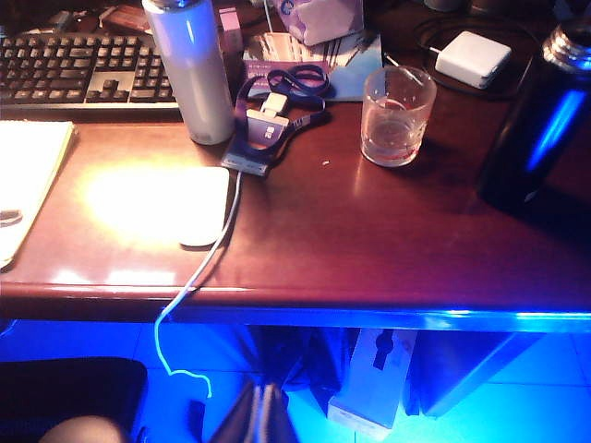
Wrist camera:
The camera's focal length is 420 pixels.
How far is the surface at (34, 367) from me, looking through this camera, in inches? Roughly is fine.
about 26 in
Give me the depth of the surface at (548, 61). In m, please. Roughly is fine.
about 0.34 m
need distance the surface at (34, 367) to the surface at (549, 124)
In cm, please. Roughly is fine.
about 77 cm
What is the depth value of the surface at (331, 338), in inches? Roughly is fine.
about 33 in
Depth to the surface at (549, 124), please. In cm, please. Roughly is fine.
about 37 cm
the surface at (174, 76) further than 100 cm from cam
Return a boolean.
false
